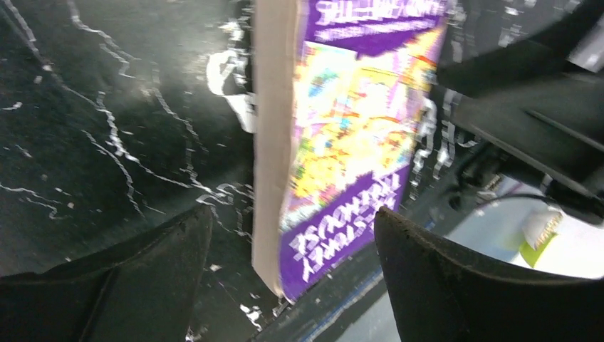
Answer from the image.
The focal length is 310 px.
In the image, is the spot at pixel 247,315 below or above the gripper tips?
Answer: Below.
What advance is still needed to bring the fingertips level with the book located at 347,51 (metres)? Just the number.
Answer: 0.07
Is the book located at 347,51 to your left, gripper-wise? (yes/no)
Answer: No.
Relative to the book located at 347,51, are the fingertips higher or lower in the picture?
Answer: Lower.
